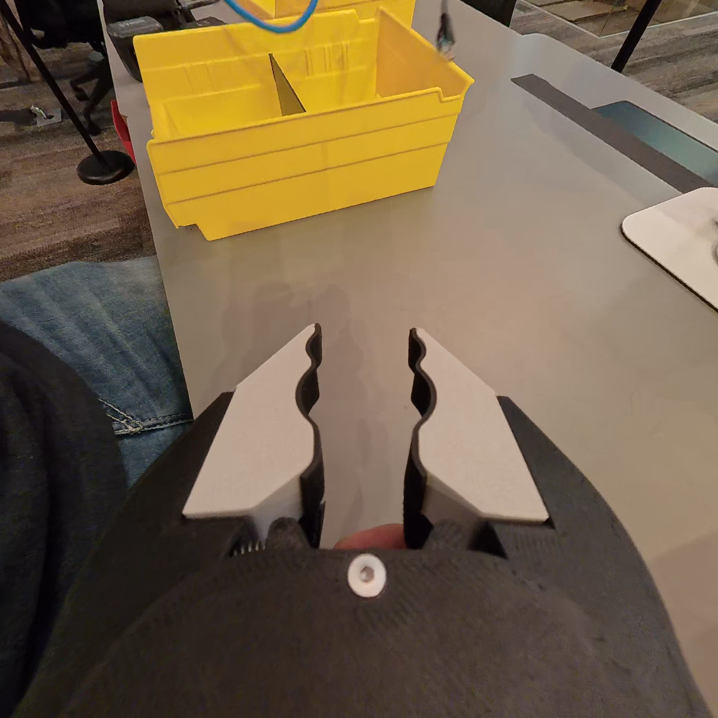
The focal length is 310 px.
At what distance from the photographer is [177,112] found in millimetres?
380

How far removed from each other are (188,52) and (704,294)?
22.83 inches

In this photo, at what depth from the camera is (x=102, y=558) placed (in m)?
0.06

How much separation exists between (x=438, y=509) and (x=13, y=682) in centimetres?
22.7

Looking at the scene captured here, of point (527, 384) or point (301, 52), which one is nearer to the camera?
point (527, 384)

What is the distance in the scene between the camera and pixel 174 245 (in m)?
0.33

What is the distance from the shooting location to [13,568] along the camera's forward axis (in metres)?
0.16

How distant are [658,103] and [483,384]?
68.3 centimetres

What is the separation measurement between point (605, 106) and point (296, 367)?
0.65 m

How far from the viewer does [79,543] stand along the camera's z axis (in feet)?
0.61

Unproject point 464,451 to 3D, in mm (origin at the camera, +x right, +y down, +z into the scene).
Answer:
(25, 22, 75)

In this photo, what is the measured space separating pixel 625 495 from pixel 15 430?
0.39 metres

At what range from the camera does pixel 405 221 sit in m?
0.34

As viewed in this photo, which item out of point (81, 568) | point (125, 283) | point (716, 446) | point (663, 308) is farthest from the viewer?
point (125, 283)

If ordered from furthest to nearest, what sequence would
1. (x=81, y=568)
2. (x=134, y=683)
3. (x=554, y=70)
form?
1. (x=554, y=70)
2. (x=81, y=568)
3. (x=134, y=683)

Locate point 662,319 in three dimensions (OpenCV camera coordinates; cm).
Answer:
(27.3, -3.5, 27.8)

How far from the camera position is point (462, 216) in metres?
0.35

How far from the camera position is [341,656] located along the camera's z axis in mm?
42

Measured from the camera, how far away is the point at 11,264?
1.27 metres

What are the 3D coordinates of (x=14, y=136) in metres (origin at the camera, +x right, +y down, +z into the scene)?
(-1.834, -1.180, 1.718)

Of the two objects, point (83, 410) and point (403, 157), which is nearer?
point (83, 410)

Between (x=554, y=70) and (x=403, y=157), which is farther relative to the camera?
(x=554, y=70)

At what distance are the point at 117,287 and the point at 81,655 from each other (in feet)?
1.17
